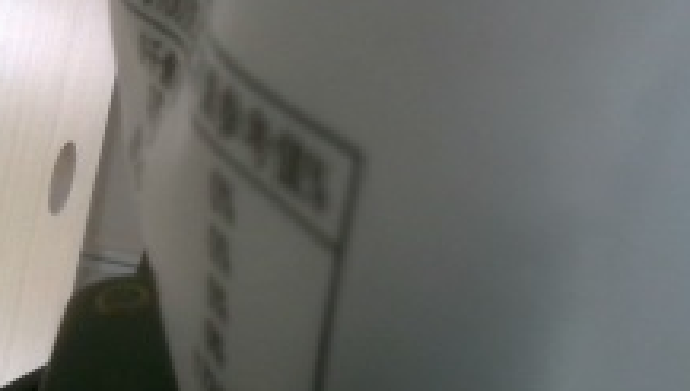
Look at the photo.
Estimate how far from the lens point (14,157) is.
0.333 meters
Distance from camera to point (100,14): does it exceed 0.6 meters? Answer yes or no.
no
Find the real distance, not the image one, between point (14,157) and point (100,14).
0.141 meters
